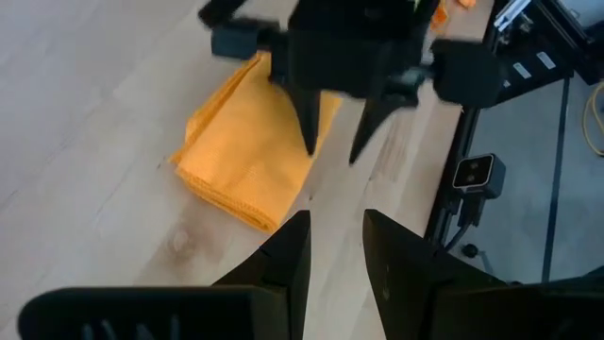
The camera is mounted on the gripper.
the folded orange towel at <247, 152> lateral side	left
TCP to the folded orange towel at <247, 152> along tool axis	141 millimetres
